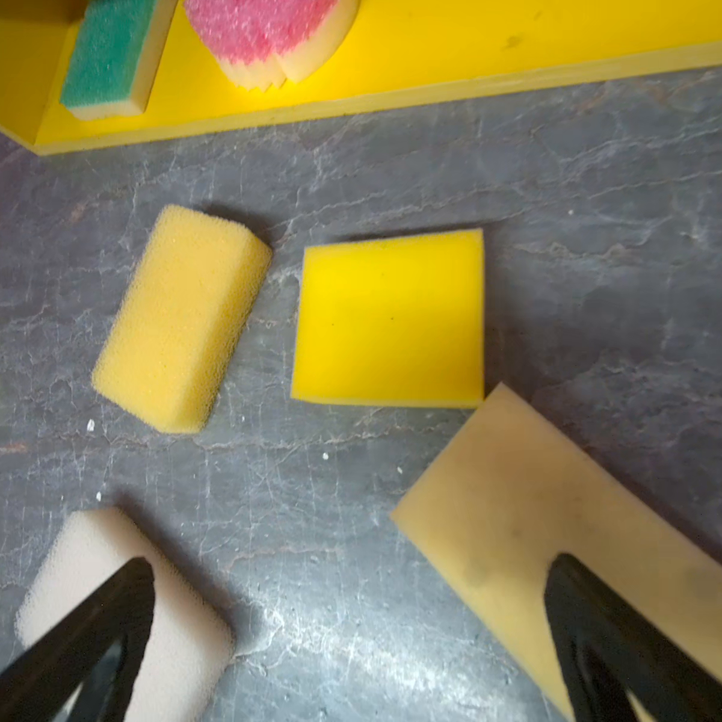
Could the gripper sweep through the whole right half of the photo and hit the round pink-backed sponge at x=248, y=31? no
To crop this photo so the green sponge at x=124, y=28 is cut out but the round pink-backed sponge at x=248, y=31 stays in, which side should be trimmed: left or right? left
